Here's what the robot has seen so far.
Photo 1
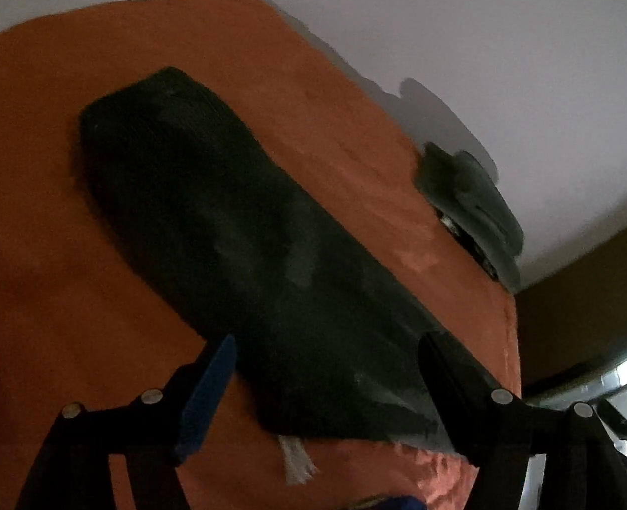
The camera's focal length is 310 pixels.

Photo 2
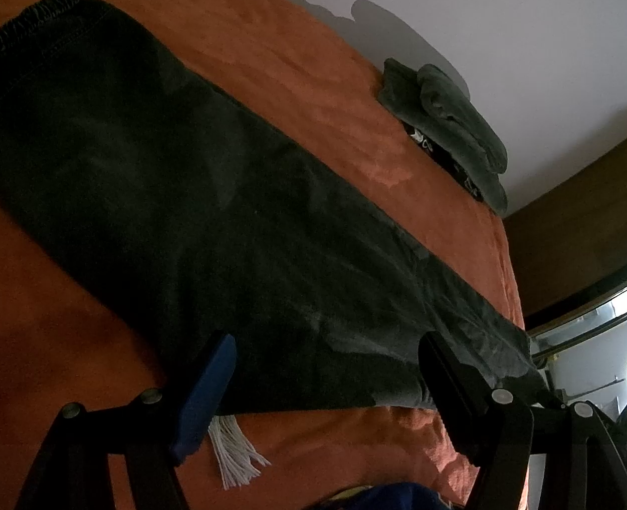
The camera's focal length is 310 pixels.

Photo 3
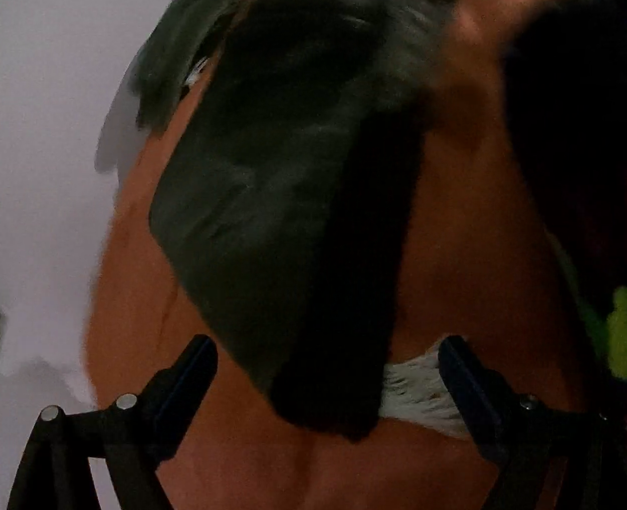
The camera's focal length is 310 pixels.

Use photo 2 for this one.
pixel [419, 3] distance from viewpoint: 66.2 centimeters
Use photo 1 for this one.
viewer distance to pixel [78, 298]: 22.0 centimeters
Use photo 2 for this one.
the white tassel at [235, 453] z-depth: 18.2 centimeters
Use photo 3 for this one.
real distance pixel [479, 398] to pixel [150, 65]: 72.2 centimeters
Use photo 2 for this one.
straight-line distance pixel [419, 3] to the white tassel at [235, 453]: 110.1 centimeters
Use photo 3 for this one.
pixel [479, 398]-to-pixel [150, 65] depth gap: 41.5 centimeters
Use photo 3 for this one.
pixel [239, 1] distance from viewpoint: 51.2 centimeters
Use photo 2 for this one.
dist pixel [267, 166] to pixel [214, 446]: 25.0 centimeters
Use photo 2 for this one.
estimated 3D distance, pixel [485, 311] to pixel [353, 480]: 35.1 centimeters
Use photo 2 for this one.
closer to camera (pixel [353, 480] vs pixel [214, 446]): Pixel [214, 446]
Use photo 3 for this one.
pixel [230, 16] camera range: 52.2 centimeters
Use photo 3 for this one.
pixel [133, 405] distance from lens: 6.7 centimeters
